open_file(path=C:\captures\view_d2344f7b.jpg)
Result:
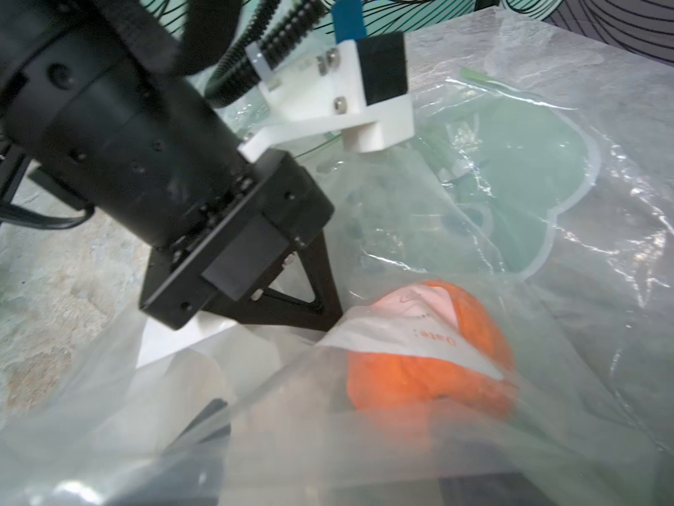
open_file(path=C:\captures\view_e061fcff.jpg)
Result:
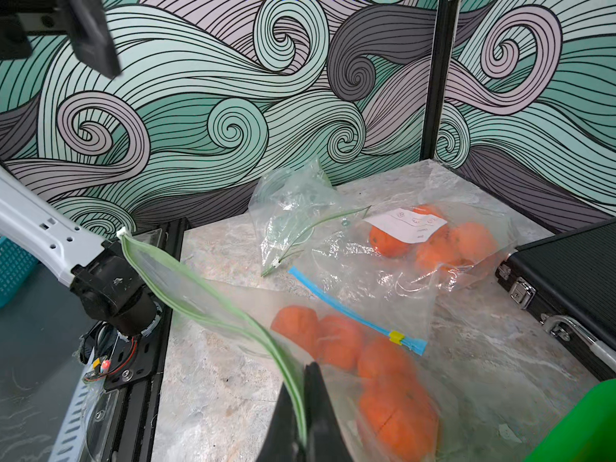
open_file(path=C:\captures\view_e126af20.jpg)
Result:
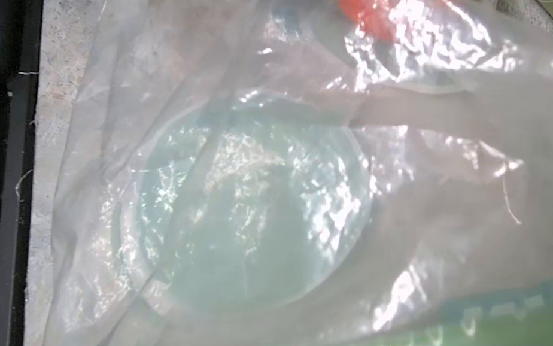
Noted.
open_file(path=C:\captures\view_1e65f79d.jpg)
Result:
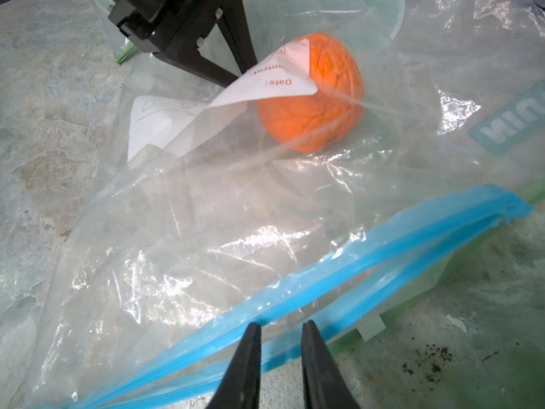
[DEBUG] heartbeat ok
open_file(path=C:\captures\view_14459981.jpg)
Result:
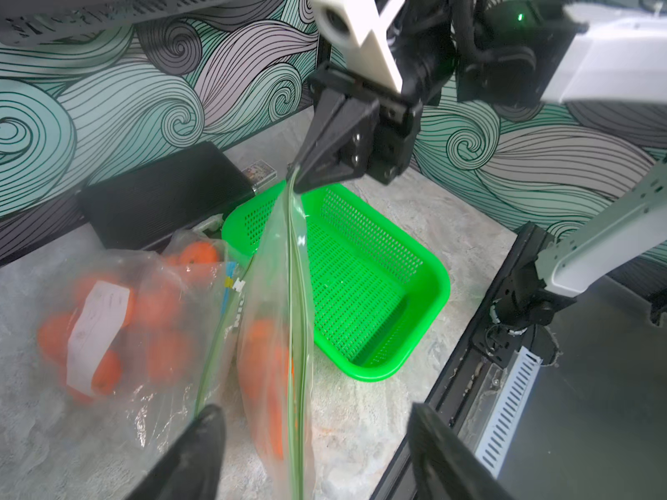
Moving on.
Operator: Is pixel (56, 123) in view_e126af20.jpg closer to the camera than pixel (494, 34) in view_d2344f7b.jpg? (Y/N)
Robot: Y.
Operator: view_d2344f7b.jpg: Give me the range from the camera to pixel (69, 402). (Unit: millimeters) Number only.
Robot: 166
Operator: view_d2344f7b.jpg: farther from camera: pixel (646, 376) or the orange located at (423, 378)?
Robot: pixel (646, 376)
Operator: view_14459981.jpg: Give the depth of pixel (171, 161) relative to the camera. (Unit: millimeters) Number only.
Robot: 599
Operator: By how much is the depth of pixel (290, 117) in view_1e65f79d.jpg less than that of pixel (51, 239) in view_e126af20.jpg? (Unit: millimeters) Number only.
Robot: 72
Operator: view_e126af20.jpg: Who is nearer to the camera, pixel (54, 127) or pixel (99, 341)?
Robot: pixel (99, 341)
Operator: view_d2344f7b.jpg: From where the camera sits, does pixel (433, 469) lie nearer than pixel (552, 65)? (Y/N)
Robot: Y.
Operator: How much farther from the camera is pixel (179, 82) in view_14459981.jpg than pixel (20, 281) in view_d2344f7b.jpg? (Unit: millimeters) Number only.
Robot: 359
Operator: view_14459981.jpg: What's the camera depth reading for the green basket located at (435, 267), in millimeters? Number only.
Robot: 506
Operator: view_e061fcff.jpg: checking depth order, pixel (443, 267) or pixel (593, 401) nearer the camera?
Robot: pixel (593, 401)
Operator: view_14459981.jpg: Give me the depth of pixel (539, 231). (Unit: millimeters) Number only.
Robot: 733
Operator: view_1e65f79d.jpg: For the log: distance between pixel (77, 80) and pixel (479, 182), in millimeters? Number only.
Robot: 376
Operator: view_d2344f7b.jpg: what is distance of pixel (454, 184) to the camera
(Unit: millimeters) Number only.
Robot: 236
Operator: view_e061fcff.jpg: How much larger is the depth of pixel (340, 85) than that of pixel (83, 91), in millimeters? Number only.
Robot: 153
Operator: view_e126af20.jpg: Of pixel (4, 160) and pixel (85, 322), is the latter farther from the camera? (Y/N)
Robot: N.
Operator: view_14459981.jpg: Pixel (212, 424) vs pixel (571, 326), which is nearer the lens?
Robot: pixel (212, 424)
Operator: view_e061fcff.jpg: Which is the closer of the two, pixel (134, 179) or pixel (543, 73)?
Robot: pixel (543, 73)
